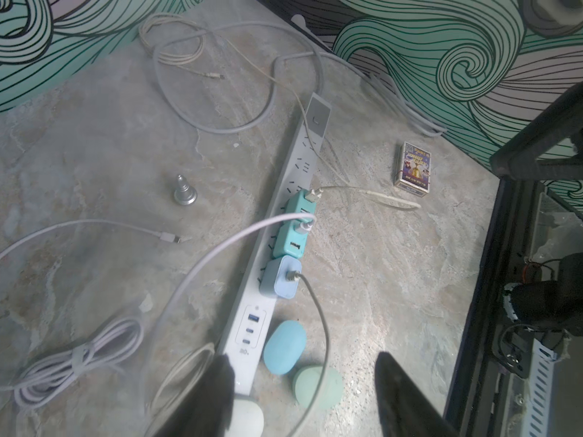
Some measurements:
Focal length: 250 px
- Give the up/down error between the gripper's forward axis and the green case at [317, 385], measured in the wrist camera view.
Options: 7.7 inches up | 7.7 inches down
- 7.7 inches down
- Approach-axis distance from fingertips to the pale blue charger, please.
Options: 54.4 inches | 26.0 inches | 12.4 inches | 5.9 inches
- 5.9 inches
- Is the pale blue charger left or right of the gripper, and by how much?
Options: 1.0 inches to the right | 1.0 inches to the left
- 1.0 inches to the left
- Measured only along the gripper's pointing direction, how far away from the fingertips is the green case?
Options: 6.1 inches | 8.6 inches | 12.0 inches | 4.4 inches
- 4.4 inches
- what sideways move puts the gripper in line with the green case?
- 0.7 inches to the right
